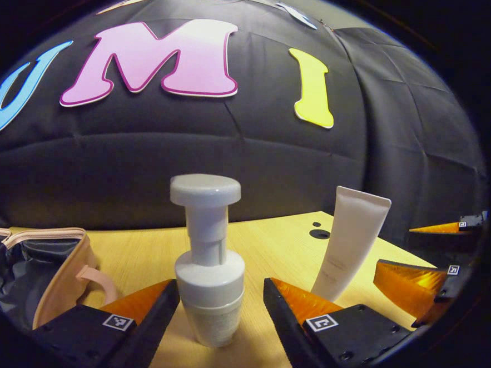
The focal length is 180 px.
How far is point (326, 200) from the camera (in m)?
0.55
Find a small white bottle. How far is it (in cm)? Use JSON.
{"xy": [209, 267], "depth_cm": 9.7}
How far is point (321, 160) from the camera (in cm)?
45.6
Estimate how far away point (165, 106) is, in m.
0.27
